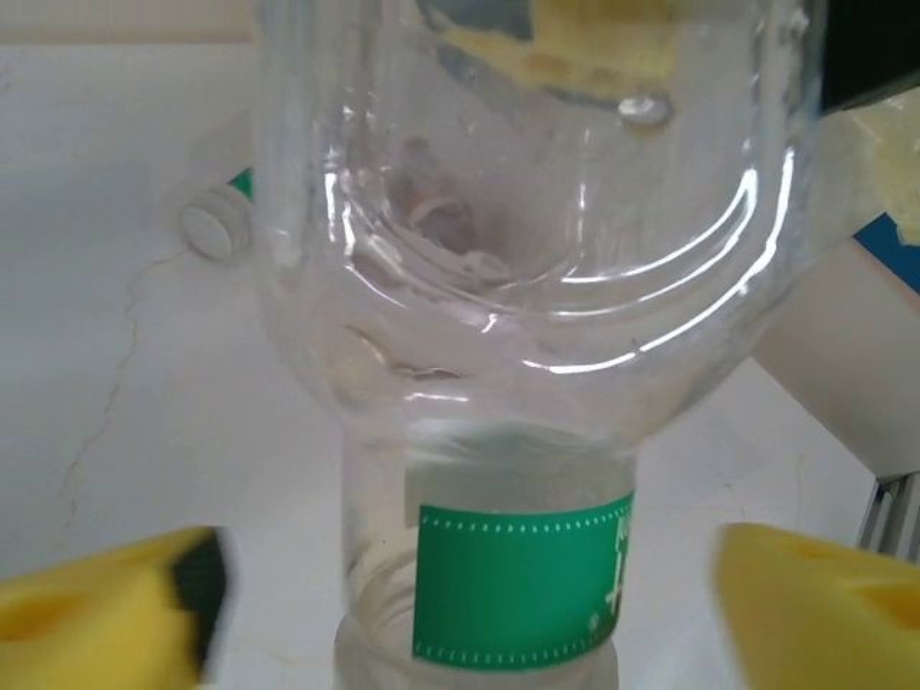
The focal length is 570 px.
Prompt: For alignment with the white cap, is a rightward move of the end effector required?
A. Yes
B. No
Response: B

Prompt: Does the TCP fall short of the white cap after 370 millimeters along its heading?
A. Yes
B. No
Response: B

